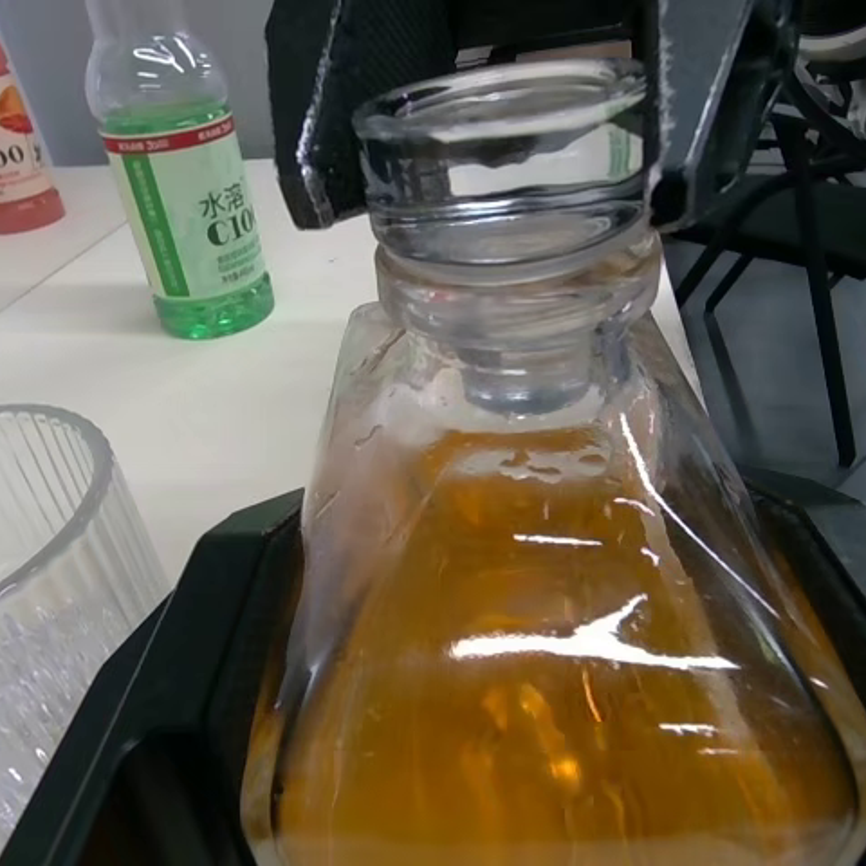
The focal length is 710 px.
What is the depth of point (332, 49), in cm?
7.1
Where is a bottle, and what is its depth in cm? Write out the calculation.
Pixel: (157, 100)
Opposite edges: (116, 176), (238, 149)
Size in pixels = √((238 - 116)² + (176 - 149)²) = 125 px
Physical size ≈ 5.9 cm
Depth = focal length · physical size / size in pixels = 710 · 5.9 / 125 = 33.5 cm
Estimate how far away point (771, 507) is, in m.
0.075
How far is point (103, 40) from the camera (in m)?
0.314
